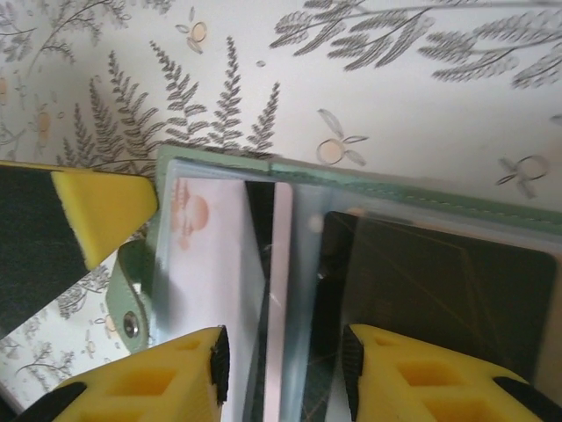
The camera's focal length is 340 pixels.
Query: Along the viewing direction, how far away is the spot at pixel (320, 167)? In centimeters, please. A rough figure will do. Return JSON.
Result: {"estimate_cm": 11}
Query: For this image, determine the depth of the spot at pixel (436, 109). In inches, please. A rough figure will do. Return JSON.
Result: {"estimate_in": 4}
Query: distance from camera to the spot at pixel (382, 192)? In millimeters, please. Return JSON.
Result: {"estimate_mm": 98}
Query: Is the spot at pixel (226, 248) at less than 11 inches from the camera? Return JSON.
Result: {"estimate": true}
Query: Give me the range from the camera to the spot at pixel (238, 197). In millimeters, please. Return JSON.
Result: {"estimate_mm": 113}
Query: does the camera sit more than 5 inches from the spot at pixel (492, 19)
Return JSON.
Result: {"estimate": false}
